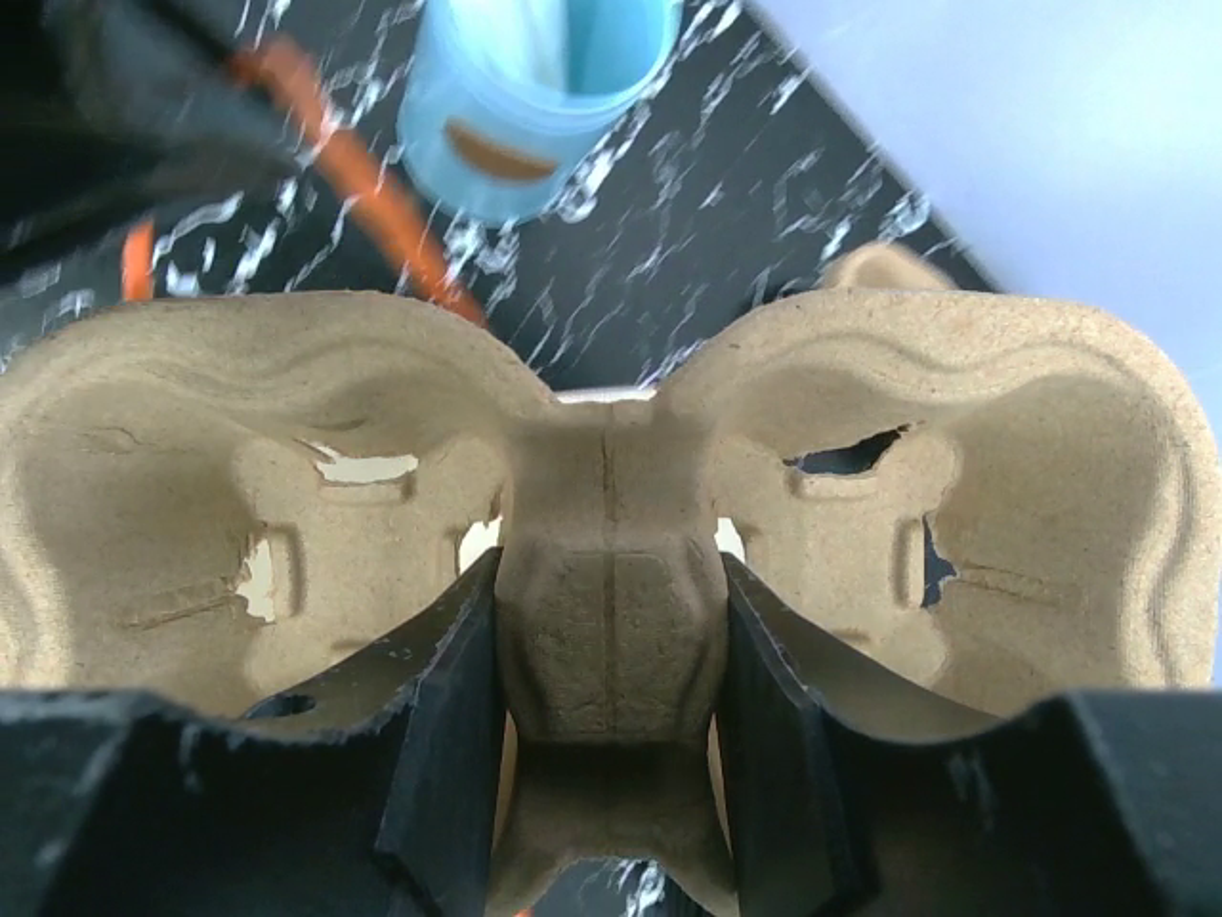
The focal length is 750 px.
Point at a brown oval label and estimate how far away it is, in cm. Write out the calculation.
Pixel: (499, 161)
Endpoints: (447, 136), (546, 177)
Apparent span = √((546 − 447)² + (177 − 136)²) = 107 px
True span ≈ 5.2 cm
Distance from the camera = focal length × true span / apparent span = 750 × 5.2 / 107 = 36.4 cm
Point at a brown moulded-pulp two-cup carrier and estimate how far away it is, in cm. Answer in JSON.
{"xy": [180, 434], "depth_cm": 13.6}
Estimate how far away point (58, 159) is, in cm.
10.3
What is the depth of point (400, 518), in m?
0.154
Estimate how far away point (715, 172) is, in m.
0.511
